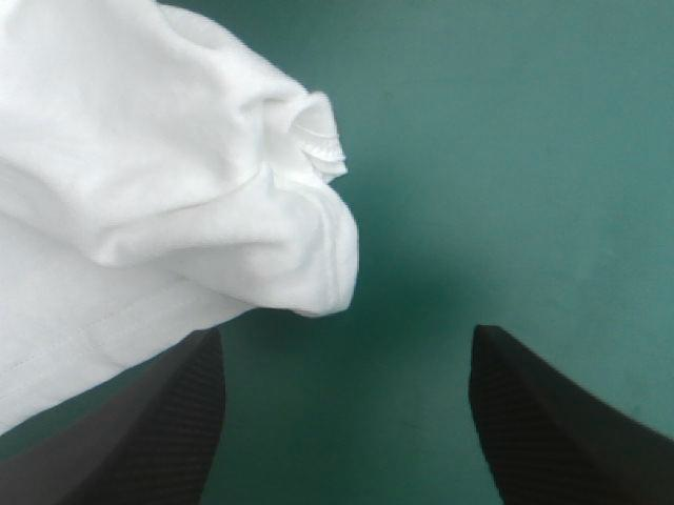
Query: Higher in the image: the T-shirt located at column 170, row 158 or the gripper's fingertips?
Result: The T-shirt located at column 170, row 158.
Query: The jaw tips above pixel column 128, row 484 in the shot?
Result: Yes.
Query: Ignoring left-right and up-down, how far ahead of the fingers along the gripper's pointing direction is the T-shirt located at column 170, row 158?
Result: 0.035 meters.
